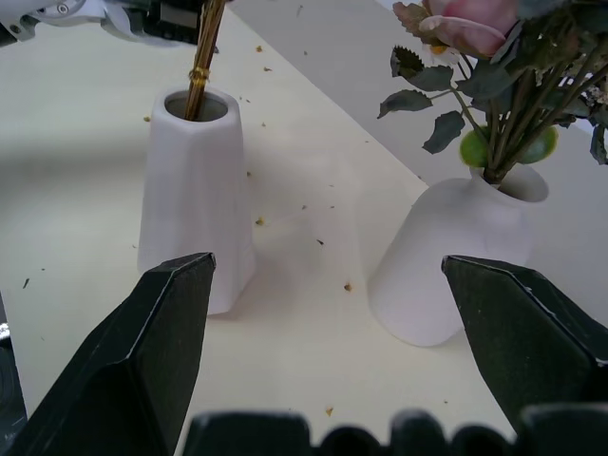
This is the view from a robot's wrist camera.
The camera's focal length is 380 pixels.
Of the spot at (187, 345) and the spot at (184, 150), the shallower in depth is the spot at (187, 345).
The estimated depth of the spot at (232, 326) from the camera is two hundred fifty-six millimetres.
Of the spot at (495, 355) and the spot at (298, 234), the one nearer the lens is the spot at (495, 355).
